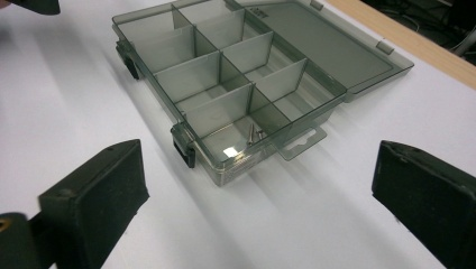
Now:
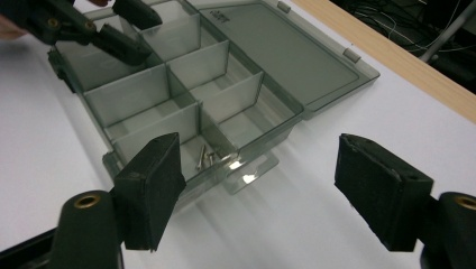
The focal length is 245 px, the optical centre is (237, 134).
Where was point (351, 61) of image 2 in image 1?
[384, 53]
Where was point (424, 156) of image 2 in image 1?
[462, 140]
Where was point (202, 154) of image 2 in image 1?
[252, 131]
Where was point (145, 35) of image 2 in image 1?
[198, 26]
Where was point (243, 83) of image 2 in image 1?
[289, 68]
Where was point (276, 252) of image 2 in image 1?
[324, 218]
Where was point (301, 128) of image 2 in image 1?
[339, 112]
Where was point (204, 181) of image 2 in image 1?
[262, 148]
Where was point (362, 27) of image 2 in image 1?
[391, 23]
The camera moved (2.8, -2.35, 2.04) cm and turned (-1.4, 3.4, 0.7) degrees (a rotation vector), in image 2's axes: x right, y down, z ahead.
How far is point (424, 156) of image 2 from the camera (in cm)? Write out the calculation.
Same point in image 1: (462, 140)
Lens distortion: small
With the camera's turn undone = (462, 140) rotated by (1.4, -3.4, -0.7) degrees = (437, 131)
Disparity in y = 131 − 156 = -25 px
Pixels from centre = 131 − 134 = -3 px
Depth = (focal length × move down − pixels from centre × move ahead) / disparity = (245 × (-2.35) − (-3) × 2.04) / (-25) = (-575.75 − (-6.12)) / (-25) = -569.63 / (-25) = 22.8 cm
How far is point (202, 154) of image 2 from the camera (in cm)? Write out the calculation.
Same point in image 1: (252, 131)
Lens distortion: small
With the camera's turn undone = (252, 131) rotated by (1.4, -3.4, -0.7) degrees = (237, 125)
Disparity in x = 237 − 202 = 35 px
Pixels from centre = 237 − 237 = 0 px
Depth = (focal length × move right − pixels from centre × move ahead) / disparity = (245 × 2.8 − 0 × 2.04) / 35 = (686 − 0) / 35 = 686 / 35 = 19.6 cm
